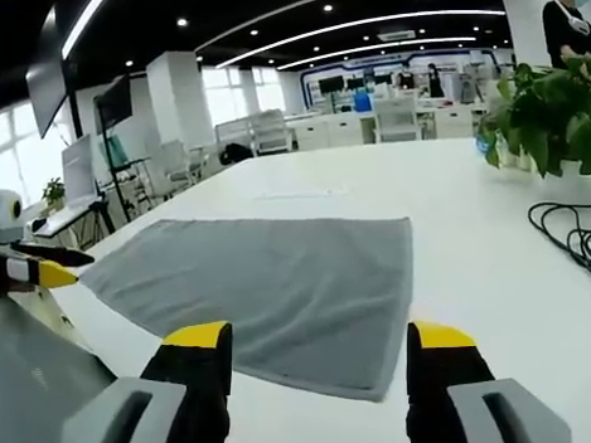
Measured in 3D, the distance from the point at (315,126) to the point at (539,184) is 2.72 metres.
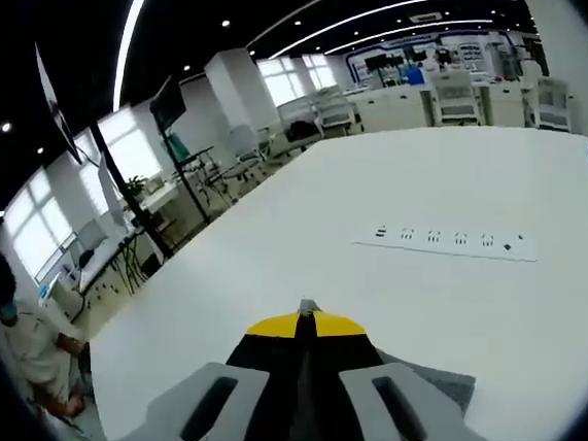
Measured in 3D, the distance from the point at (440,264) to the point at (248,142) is 3.38 metres.
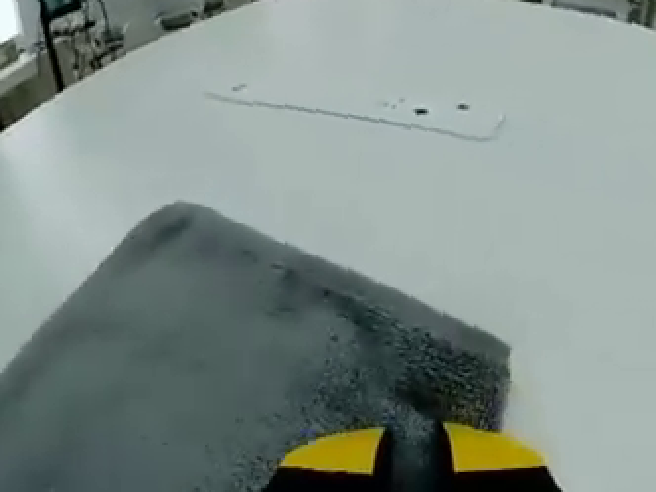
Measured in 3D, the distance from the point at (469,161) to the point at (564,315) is 0.13 metres.
